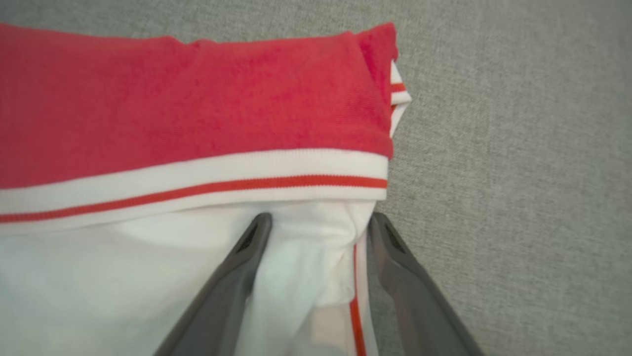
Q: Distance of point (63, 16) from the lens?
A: Roughly 103 mm
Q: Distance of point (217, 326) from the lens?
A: Roughly 63 mm
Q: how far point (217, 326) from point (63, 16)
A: Roughly 152 mm
